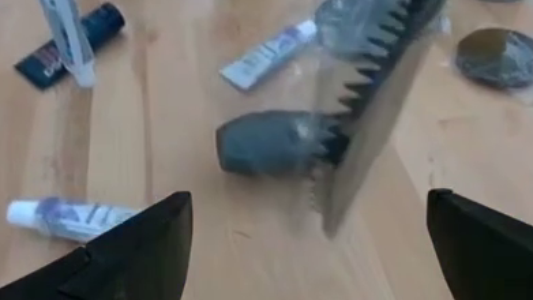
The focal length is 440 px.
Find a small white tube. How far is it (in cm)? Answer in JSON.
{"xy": [63, 218], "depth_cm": 27.4}
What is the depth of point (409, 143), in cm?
35.0
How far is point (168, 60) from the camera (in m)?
0.41
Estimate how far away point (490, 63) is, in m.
0.41
